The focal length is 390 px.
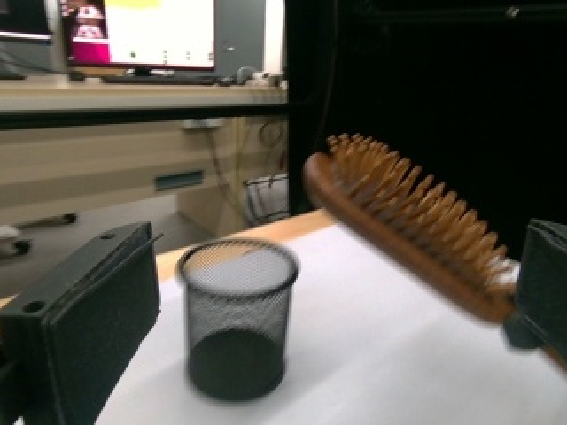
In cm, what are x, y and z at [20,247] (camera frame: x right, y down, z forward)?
(-115.0, 15.1, 170.5)

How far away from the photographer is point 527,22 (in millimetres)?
1008

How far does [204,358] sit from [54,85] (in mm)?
1306

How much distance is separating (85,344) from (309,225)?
0.598 metres

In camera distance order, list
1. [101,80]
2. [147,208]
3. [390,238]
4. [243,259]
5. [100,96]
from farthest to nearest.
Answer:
[147,208]
[101,80]
[100,96]
[243,259]
[390,238]

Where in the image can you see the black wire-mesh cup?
[238, 319]

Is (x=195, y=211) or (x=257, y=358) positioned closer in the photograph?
(x=257, y=358)

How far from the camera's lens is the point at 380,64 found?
1.476 meters

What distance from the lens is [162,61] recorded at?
5.472 feet

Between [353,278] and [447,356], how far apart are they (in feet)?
0.475

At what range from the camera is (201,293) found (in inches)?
10.10

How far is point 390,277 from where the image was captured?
473 millimetres

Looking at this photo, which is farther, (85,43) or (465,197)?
(85,43)

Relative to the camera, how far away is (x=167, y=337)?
1.164 feet

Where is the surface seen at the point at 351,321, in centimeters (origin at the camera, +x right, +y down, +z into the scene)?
(6.9, 11.1, 38.8)

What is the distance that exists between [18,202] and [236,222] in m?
0.869

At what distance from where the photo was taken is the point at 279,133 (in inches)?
71.16

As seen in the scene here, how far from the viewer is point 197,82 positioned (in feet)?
5.303
